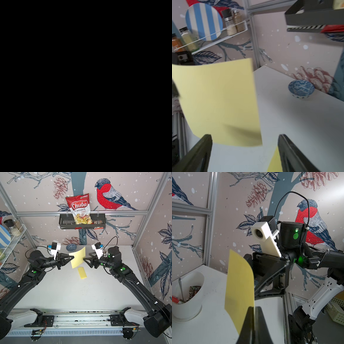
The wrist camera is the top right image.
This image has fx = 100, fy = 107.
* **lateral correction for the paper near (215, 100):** left
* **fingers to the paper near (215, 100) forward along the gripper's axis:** 1.3 centimeters
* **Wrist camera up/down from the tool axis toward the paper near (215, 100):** up
